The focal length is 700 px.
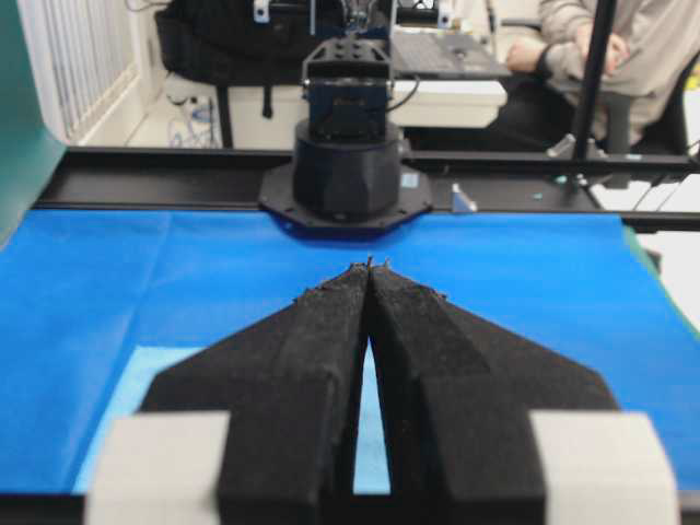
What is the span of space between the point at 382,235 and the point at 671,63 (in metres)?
1.214

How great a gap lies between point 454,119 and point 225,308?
97.1 centimetres

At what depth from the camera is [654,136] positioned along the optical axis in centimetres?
183.2

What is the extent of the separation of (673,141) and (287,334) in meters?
1.929

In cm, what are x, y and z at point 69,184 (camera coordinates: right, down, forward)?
(-34.0, -9.4, 88.2)

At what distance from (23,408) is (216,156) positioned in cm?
47.2

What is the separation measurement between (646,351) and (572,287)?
0.107 m

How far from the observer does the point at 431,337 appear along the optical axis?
0.101 meters

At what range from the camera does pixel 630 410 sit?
1.767ft

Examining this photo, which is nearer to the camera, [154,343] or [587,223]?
[154,343]

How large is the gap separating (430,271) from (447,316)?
1.990ft

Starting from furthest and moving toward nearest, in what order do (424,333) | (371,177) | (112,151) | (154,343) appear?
(112,151) > (371,177) > (154,343) > (424,333)

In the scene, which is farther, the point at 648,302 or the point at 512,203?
the point at 512,203

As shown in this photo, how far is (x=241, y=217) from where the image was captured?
0.810m

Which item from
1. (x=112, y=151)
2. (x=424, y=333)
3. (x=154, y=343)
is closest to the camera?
(x=424, y=333)

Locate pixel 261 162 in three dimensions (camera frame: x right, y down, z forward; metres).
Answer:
(-0.100, -0.127, 0.923)

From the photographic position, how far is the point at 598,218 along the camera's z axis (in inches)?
32.02

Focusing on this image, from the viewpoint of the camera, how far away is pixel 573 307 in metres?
0.660

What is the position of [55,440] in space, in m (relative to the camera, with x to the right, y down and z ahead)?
(-0.206, 0.133, 0.505)

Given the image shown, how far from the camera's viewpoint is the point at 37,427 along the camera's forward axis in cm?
51.6

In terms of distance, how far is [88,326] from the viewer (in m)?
0.626

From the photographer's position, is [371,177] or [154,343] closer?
[154,343]

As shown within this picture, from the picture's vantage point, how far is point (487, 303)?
66.5 cm
